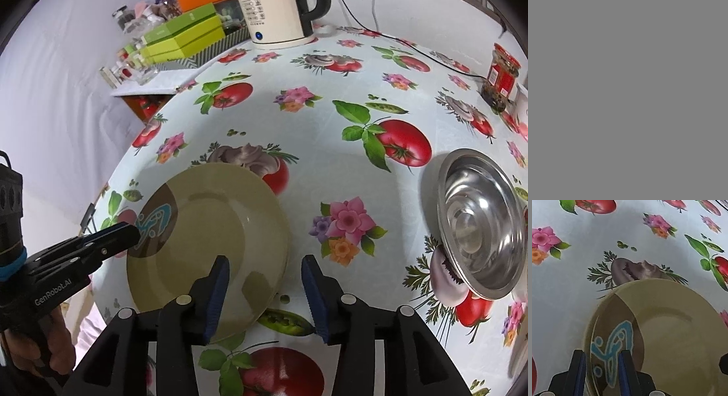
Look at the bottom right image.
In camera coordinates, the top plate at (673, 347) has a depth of 16.6 cm.
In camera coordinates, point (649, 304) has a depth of 17.0 cm.
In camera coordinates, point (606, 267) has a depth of 21.4 cm.
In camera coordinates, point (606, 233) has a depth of 24.2 cm.
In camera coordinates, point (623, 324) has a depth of 14.9 cm.
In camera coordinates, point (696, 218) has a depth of 38.2 cm.
